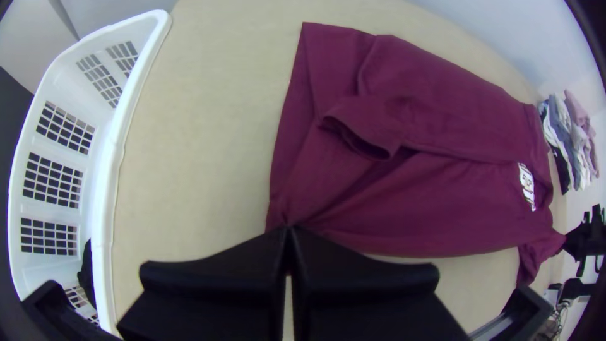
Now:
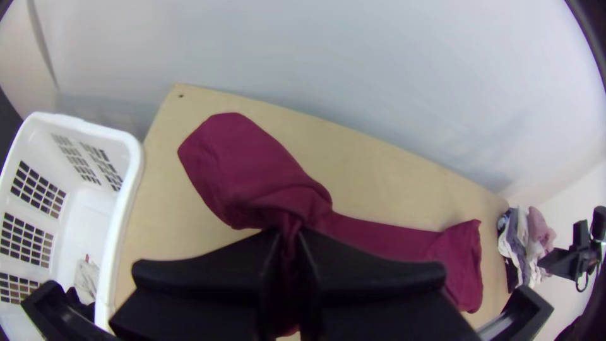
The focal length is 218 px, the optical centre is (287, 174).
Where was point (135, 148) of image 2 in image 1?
[162, 16]
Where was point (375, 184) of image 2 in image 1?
[400, 21]
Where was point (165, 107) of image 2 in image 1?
out of view
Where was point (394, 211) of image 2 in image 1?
[427, 44]
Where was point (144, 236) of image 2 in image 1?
[169, 67]
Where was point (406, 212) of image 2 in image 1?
[440, 49]
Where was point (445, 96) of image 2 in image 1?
out of view
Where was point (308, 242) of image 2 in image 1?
on the gripper
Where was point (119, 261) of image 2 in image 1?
[139, 97]
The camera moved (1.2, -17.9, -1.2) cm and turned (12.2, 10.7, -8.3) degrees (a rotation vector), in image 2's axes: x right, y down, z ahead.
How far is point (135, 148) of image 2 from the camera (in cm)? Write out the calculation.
In image 1: (162, 16)
Lens distortion: too large to triangulate
Depth by eye ~ 23.9 cm
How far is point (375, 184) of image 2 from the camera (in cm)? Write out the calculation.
In image 1: (400, 21)
Lens distortion: too large to triangulate
Depth by eye ~ 34.7 cm
